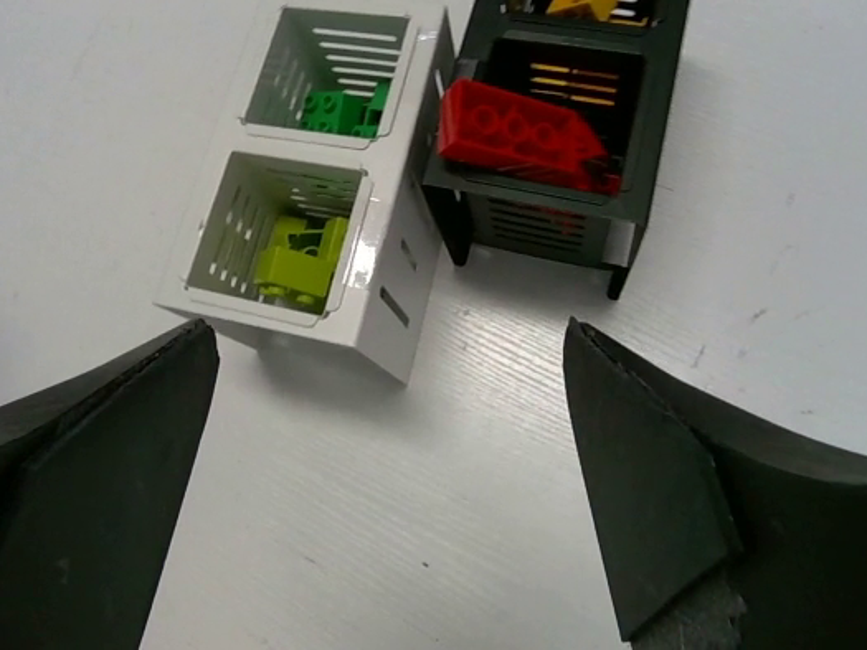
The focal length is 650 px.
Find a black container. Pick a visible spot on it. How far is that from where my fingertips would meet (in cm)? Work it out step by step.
Where the fingertips would meet: pixel (389, 335), depth ≈ 14.9 cm
Black container: pixel (608, 71), depth ≈ 33.6 cm
Ahead = object depth - fingertip depth = 33.6 - 14.9 = 18.7 cm
Right of the fingertips ≈ 10.6 cm
Down from the fingertips ≈ -11.7 cm
Total distance = sqrt(ahead^2 + right^2 + down^2) = sqrt(18.7^2 + 10.6^2 + (-11.7)^2) = 24.5 cm
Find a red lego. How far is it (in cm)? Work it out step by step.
Location: (494, 129)
Opposite edges: (522, 176), (540, 101)
Size in the image = sqrt((540 - 522)^2 + (176 - 101)^2) = 77 px
Physical size ≈ 3.7 cm
Distance = focal length * physical size / size in the image = 650 * 3.7 / 77 = 31.2 cm
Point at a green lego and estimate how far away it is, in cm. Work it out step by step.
Location: (329, 113)
Opposite edges: (304, 108), (360, 115)
Size in the image = sqrt((360 - 304)^2 + (115 - 108)^2) = 56 px
Physical size ≈ 3.5 cm
Distance = focal length * physical size / size in the image = 650 * 3.5 / 56 = 40.6 cm
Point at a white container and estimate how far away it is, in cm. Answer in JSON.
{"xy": [271, 170], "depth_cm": 34.8}
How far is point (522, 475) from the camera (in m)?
0.383
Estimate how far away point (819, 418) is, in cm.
36.4
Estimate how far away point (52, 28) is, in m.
0.567
